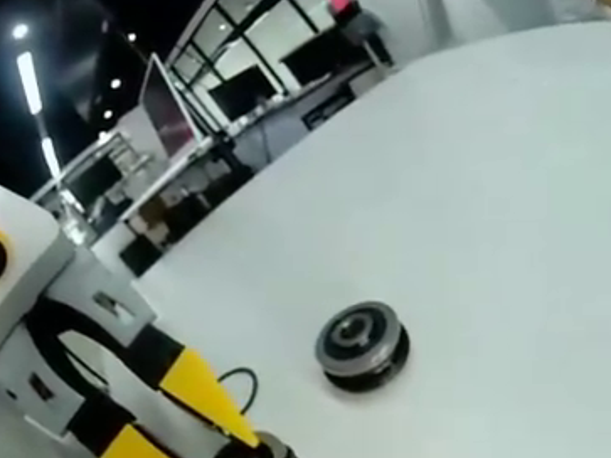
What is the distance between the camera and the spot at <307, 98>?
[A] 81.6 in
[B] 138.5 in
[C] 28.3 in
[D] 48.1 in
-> [A]
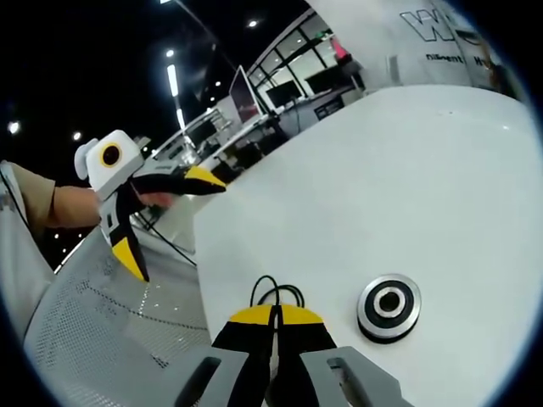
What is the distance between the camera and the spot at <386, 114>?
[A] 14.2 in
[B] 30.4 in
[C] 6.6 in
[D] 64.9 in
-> [A]
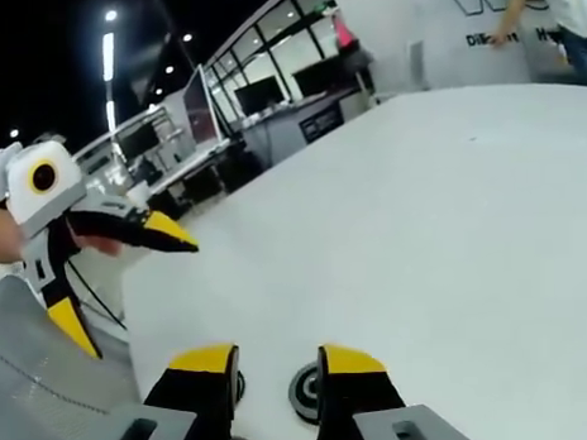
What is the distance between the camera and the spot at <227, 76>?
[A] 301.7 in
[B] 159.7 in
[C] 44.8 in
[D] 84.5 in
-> [B]
